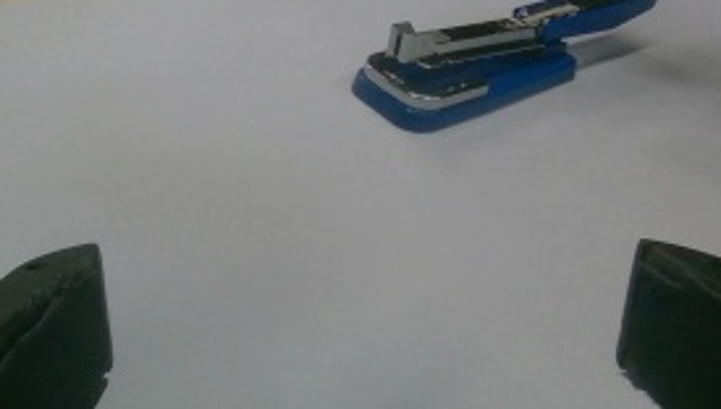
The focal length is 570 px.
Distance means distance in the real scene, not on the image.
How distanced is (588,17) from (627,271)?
0.598 ft

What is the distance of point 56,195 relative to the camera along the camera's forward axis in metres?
0.213

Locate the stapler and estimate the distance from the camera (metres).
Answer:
[504,45], 0.314 metres

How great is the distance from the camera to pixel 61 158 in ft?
0.756

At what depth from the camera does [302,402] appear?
0.530 feet

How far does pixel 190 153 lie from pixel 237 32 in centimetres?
12.7

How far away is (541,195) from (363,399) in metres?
0.134

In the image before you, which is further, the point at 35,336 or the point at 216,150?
the point at 216,150

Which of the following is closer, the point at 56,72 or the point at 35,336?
the point at 35,336

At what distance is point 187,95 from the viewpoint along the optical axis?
281 millimetres

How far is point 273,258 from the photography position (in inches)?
8.02

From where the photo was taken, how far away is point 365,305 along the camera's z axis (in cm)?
19.3

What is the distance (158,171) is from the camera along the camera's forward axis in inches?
9.14

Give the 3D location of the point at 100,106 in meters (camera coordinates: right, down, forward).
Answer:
(-0.124, -0.047, 0.264)

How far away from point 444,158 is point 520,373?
114 millimetres

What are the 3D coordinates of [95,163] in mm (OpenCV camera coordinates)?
(-111, -17, 230)

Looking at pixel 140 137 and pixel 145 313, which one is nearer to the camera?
pixel 145 313

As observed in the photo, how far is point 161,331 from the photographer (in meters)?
0.172
